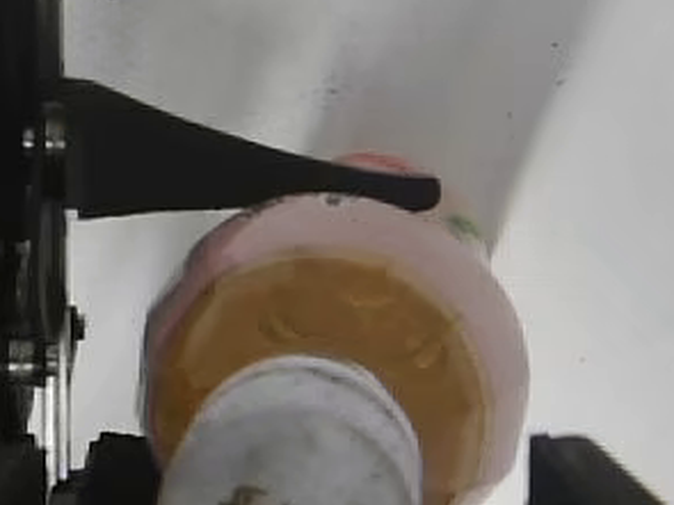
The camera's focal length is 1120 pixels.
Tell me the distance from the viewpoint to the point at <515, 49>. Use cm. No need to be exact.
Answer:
33 cm
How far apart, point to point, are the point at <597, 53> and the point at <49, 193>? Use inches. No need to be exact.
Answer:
7 in
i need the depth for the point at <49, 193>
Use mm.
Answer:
198 mm
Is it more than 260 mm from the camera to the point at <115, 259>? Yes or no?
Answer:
Yes
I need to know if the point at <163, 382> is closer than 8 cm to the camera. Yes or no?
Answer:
No
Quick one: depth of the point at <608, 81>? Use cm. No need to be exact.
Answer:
33 cm
